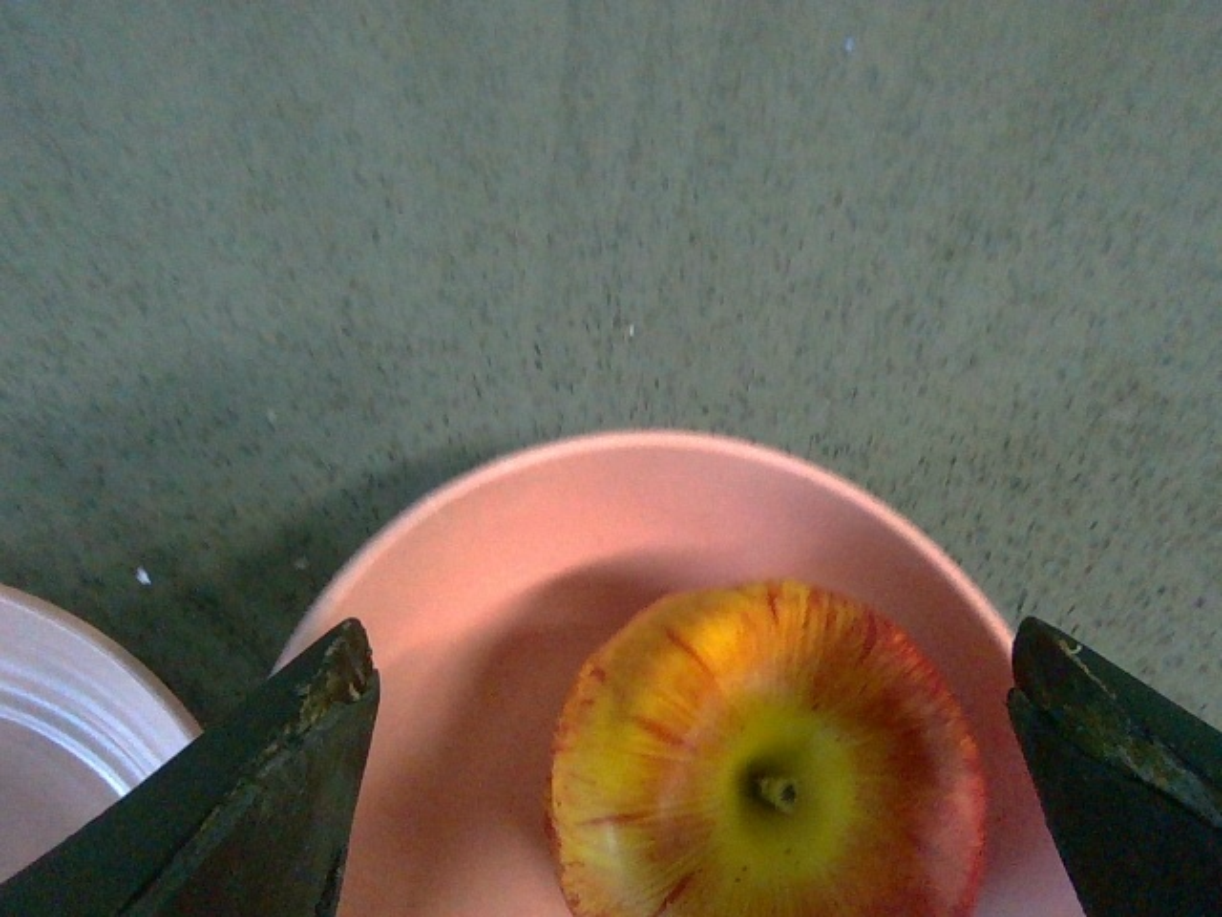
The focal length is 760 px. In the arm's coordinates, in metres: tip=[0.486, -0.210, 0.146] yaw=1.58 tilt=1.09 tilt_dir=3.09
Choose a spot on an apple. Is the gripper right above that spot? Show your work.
Apple: pixel (768, 755)
Going straight down, the gripper lands at: (654, 668)
Gap right in the picture ~ 0.017 m
Gap up in the picture ~ -0.012 m
Picture right, in the arm's axes = (cos(yaw), sin(yaw)) = (cos(1.58), sin(1.58)) = (-0.009, 1.000)
Picture up, in the arm's axes = (-sin(yaw), cos(yaw)) = (-1.000, -0.009)
Move = gap right * picture right + gap up * picture up = 0.017 * (-0.009, 1.000) + (-0.012) * (-1.000, -0.009) = (0.012, 0.017) m
Goal = tip + move = (0.486, -0.210) + (0.012, 0.017) = (0.498, -0.193) m
Distance to move = sqrt(0.012**2 + 0.017**2) = 0.021 m
Lined up (within 0.02 m)? 0.021 >= 0.02, so no
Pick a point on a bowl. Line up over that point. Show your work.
Bowl: pixel (480, 595)
Going straight down, the gripper lands at: (654, 668)
Gap right in the picture ~ -0.029 m
Gap up in the picture ~ 0.022 m
Picture right, in the arm's axes = (cos(yaw), sin(yaw)) = (cos(1.58), sin(1.58)) = (-0.009, 1.000)
Picture up, in the arm's axes = (-sin(yaw), cos(yaw)) = (-1.000, -0.009)
Move = gap right * picture right + gap up * picture up = -0.029 * (-0.009, 1.000) + 0.022 * (-1.000, -0.009) = (-0.022, -0.029) m
Goal = tip + move = (0.486, -0.210) + (-0.022, -0.029) = (0.464, -0.239) m
Distance to move = sqrt((-0.022)**2 + (-0.029)**2) = 0.036 m
Already lined up (within 0.02 m)? 0.036 >= 0.02, so no
